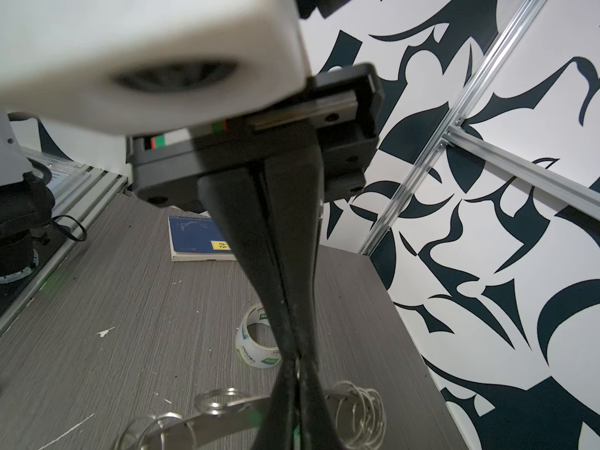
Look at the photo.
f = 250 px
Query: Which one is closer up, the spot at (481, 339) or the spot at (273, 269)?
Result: The spot at (273, 269)
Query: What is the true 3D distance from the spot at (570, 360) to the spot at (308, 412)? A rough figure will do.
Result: 540 mm
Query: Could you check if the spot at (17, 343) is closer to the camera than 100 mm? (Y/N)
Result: N
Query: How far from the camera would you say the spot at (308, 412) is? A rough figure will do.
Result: 69 mm
